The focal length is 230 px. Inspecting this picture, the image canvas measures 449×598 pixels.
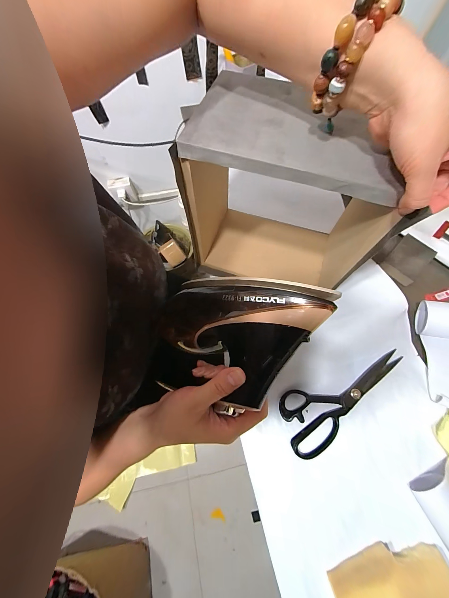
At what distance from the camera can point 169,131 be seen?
2.555 ft

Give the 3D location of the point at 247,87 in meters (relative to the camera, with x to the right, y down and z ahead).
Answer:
(0.029, -0.273, 0.295)

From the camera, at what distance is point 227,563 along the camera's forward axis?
83.7 centimetres

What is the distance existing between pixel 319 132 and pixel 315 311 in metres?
0.208

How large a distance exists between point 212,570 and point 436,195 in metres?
1.268

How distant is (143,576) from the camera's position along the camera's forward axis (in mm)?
746

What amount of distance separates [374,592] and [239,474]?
0.838 meters

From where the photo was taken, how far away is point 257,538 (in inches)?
34.06

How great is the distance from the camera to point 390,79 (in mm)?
179

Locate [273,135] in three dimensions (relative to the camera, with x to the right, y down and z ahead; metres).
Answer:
(0.055, -0.185, 0.258)

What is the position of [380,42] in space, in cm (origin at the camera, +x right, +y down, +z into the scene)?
(11.7, -19.3, 17.1)

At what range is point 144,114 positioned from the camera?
73.1 centimetres

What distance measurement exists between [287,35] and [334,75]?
56 mm

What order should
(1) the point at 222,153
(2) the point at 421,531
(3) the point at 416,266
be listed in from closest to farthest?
(1) the point at 222,153, (2) the point at 421,531, (3) the point at 416,266

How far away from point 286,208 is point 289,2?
1.241 feet

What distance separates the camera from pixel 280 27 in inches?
7.76

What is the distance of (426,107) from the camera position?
17.2cm

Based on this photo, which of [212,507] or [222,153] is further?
[212,507]

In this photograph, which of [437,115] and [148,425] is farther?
[148,425]

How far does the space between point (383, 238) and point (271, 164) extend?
0.161 metres

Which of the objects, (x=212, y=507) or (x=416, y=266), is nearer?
(x=416, y=266)

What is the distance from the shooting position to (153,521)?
913 millimetres

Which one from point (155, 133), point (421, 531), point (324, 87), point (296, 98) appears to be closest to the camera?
point (324, 87)
